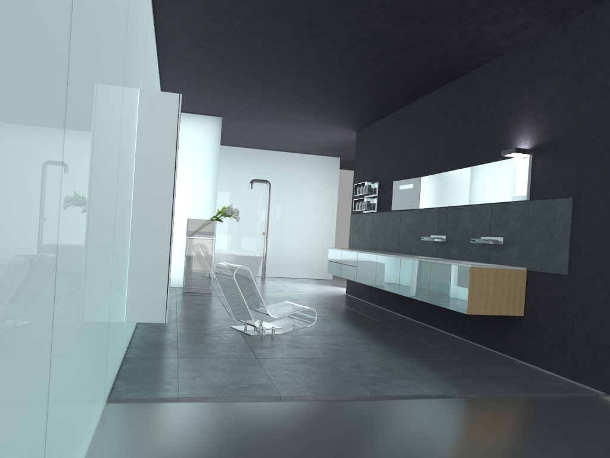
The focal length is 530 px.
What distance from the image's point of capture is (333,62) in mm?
7541

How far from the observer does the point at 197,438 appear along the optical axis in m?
3.30

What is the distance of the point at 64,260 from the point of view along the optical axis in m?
2.05

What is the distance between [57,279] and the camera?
76.4 inches

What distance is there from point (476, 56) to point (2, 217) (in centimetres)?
685

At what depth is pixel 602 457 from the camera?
3.41 m

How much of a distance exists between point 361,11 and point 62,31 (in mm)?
4632

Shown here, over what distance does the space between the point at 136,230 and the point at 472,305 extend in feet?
12.1

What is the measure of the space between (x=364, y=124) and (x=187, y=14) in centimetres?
595

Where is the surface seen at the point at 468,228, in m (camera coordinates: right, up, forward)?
(2.27, 0.17, 7.34)

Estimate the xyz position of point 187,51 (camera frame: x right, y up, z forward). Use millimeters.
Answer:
(-1668, 2676, 7488)

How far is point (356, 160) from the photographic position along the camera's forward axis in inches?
480

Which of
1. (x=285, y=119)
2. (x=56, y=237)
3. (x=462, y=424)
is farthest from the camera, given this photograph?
(x=285, y=119)

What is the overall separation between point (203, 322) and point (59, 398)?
17.1ft

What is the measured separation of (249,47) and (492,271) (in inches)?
169

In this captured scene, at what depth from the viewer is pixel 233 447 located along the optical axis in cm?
319

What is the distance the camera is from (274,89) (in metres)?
9.17

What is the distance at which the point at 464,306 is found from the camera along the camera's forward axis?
5966 millimetres

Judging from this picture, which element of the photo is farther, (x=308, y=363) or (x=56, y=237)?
(x=308, y=363)

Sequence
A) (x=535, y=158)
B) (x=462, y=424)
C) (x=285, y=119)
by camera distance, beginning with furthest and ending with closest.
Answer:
1. (x=285, y=119)
2. (x=535, y=158)
3. (x=462, y=424)

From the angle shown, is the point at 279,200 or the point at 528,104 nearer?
the point at 528,104

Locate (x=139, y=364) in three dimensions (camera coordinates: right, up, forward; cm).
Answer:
(-154, -115, 490)

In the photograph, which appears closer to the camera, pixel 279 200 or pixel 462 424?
pixel 462 424
